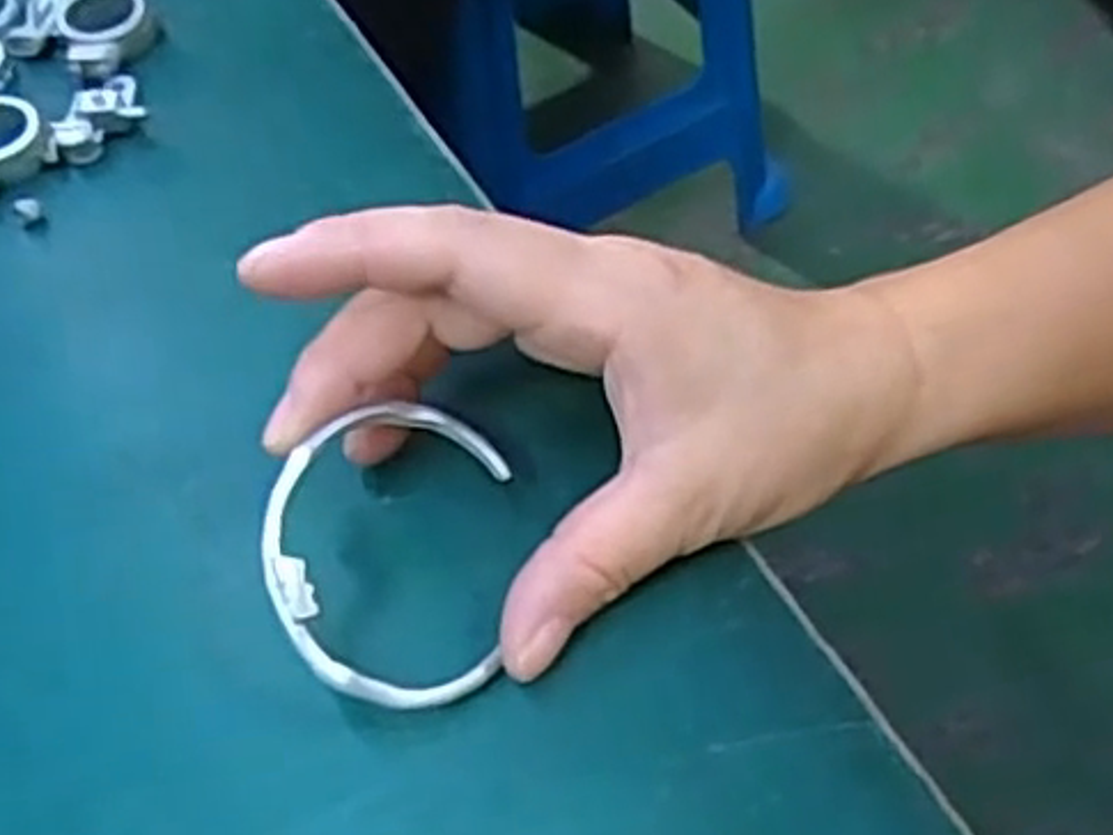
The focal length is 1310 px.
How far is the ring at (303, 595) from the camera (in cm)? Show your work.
Edge pixels: (396, 400), (396, 713)
Real size: about 6.8 cm
Apparent size = 713 - 400 = 313 px
Distance = focal length * real size / apparent size = 1310 * 6.8 / 313 = 28.5 cm
